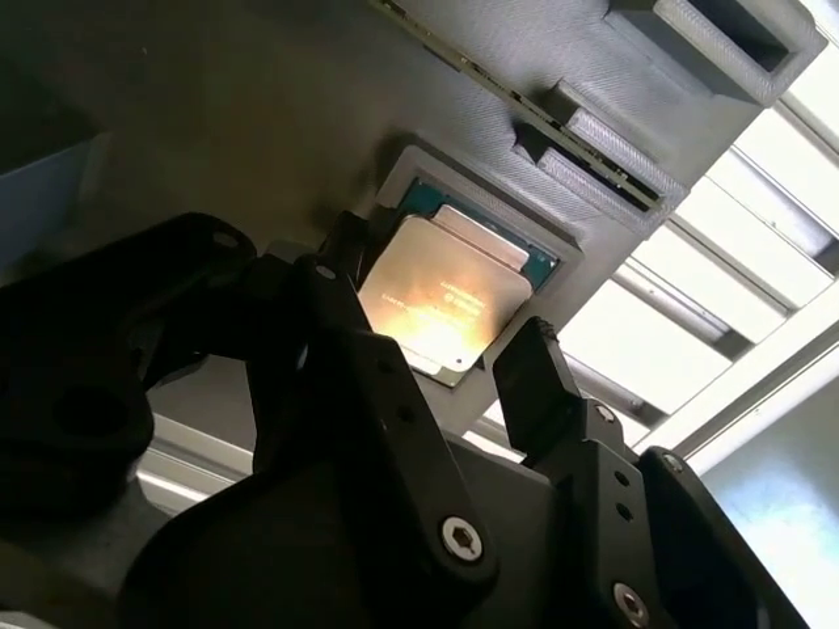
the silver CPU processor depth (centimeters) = 14.6
